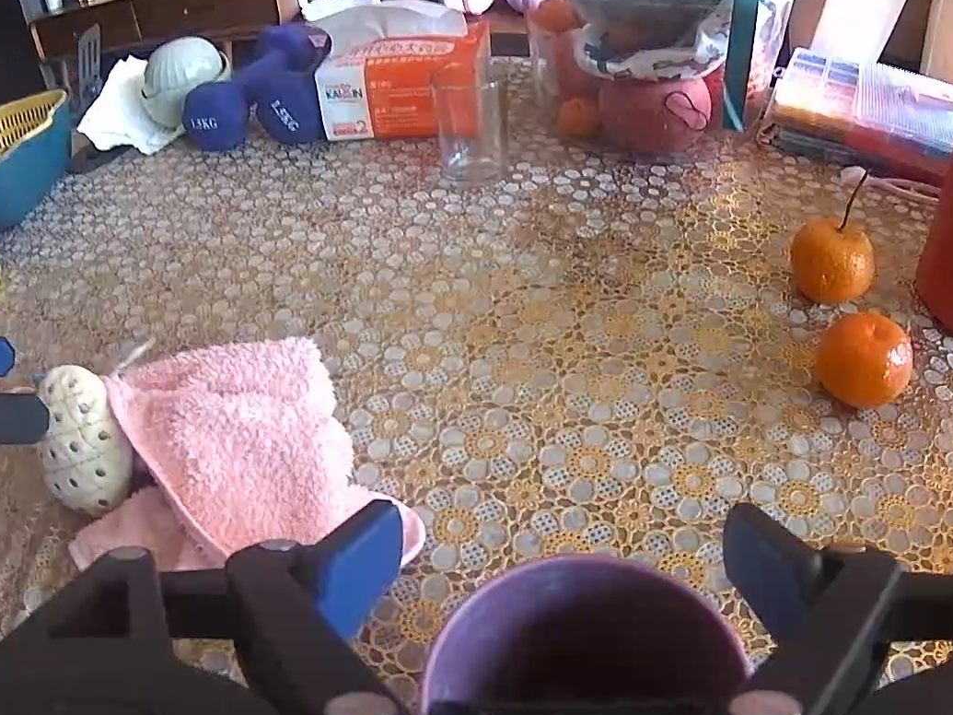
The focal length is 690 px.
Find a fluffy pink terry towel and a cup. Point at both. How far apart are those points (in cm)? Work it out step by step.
Fluffy pink terry towel: pixel (235, 429), depth ≈ 26.1 cm
Cup: pixel (470, 105), depth ≈ 43.1 cm
Gap in the image plane ≈ 20.9 cm
Depth gap = 43.1 - 26.1 = 17.0 cm
Distance = √(gap in the image plane² + depth gap²) = √(20.9² + 17.0²) = 26.9 cm
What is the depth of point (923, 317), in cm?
38.2
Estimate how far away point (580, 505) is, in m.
0.297
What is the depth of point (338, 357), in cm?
36.1
